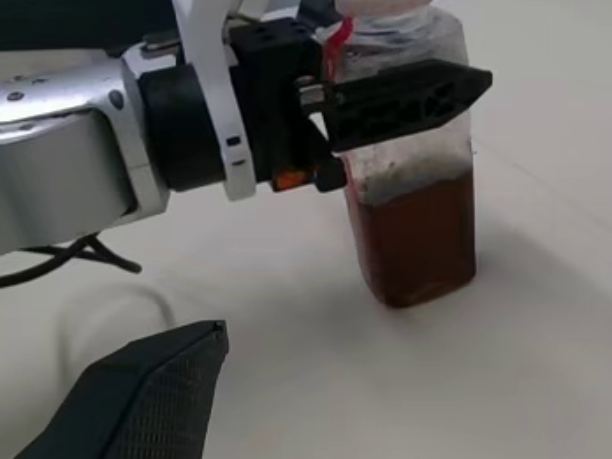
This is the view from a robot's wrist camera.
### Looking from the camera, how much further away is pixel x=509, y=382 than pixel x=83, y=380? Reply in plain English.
Relative to pixel x=83, y=380, pixel x=509, y=382 is further back by 209 mm.

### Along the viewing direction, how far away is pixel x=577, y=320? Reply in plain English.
The depth of pixel x=577, y=320 is 307 mm.

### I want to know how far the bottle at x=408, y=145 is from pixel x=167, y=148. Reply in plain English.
A straight line from the bottle at x=408, y=145 to pixel x=167, y=148 would be 95 mm long.

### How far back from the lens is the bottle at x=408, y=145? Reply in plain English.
The bottle at x=408, y=145 sits 286 mm from the camera.

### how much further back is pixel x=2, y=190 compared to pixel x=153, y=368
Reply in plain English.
Relative to the camera, pixel x=2, y=190 is deeper than pixel x=153, y=368 by 180 mm.

